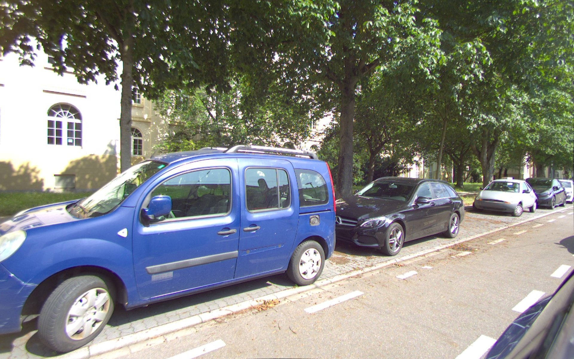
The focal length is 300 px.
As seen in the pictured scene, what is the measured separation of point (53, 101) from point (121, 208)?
17.0m

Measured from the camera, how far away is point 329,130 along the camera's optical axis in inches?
836

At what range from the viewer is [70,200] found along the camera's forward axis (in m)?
3.68

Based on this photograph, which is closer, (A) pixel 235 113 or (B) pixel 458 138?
(A) pixel 235 113

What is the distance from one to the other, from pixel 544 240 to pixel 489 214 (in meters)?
5.00

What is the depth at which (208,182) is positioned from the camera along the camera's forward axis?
447 centimetres

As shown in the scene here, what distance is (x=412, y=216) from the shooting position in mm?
6070

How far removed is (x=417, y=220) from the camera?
6188 millimetres

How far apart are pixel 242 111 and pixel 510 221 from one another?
400 inches

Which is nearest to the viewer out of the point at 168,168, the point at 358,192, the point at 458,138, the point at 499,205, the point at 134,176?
the point at 168,168

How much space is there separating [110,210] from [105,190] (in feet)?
4.54

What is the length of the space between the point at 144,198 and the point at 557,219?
14210 mm

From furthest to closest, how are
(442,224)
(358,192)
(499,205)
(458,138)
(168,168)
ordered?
(458,138) → (499,205) → (442,224) → (358,192) → (168,168)

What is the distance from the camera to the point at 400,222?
229 inches

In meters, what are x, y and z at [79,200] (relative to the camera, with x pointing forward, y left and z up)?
(3.74, 2.57, -0.29)

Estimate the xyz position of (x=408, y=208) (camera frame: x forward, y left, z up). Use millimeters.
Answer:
(6024, -2546, -638)

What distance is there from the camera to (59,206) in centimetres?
334

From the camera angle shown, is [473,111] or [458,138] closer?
[473,111]

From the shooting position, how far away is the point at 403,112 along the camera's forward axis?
1665 cm

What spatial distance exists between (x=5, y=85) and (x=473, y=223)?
20875 millimetres

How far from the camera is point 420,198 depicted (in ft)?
21.0

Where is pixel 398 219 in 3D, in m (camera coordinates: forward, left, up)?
(6.09, -2.37, -0.85)

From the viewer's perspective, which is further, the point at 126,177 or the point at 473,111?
the point at 473,111
